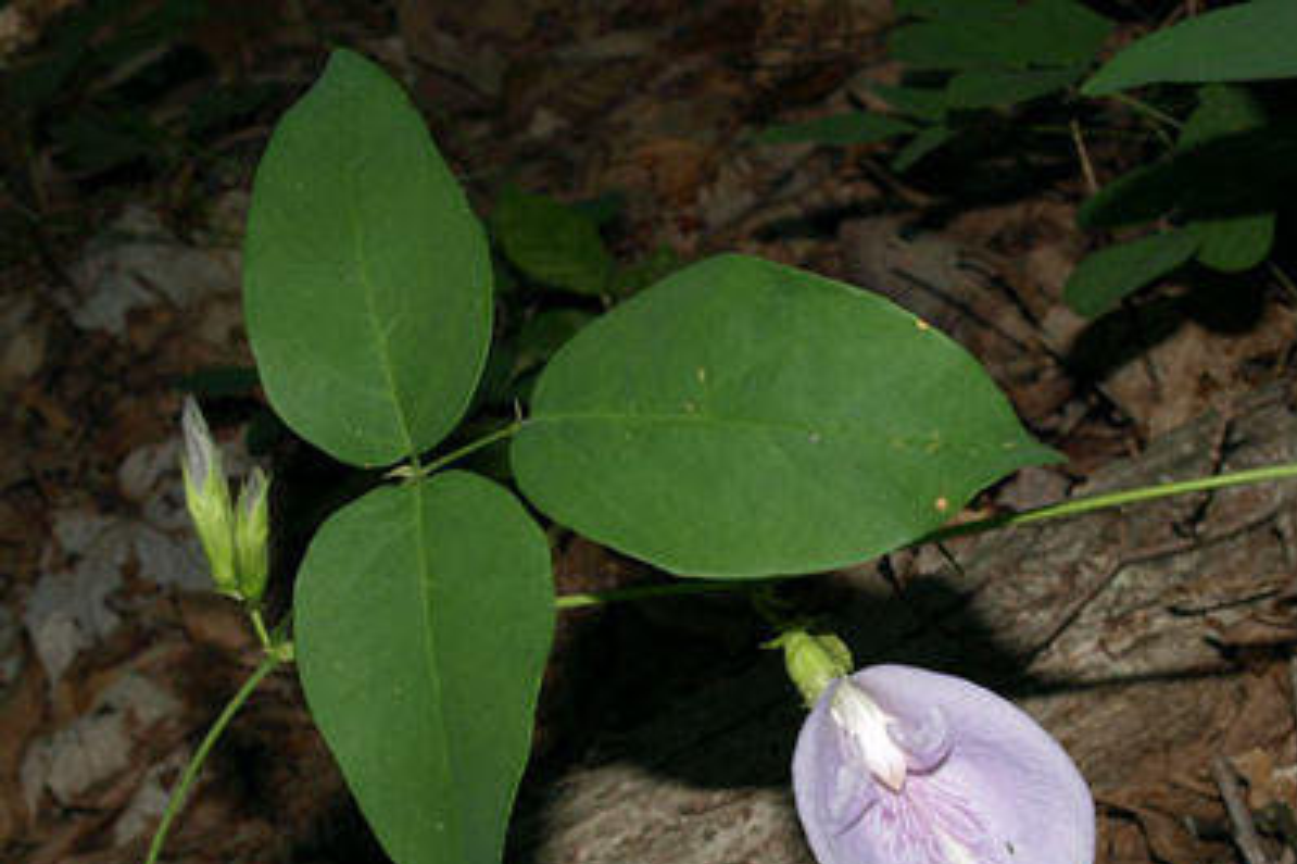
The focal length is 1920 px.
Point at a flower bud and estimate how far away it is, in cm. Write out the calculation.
Pixel: (210, 500)
Opposite edges: (187, 399), (229, 595)
Span in the image = √((229 - 187)² + (595 - 399)²) = 200 px
Physical span ≈ 2.7 cm
Distance from the camera = focal length × physical span / span in the image = 1920 × 2.7 / 200 = 25.9 cm
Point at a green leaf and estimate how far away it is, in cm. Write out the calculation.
Pixel: (760, 425)
Opposite edges: (519, 432), (1041, 445)
Span in the image = √((1041 - 519)² + (445 - 432)²) = 522 px
Physical span ≈ 6.4 cm
Distance from the camera = focal length × physical span / span in the image = 1920 × 6.4 / 522 = 23.5 cm
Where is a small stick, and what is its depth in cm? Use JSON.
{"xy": [1246, 833], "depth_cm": 31.5}
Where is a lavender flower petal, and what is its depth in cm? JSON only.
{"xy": [943, 813], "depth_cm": 24.9}
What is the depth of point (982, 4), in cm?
35.5
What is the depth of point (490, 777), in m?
0.227
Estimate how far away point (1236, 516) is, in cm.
32.5
